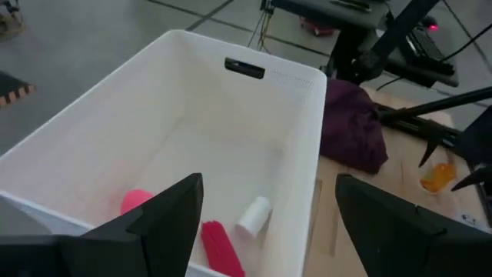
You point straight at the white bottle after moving 0.3 cm left and 22.7 cm down.
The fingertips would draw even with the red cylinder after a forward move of 22.2 cm.
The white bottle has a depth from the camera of 45.4 cm.
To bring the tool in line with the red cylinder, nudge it left.
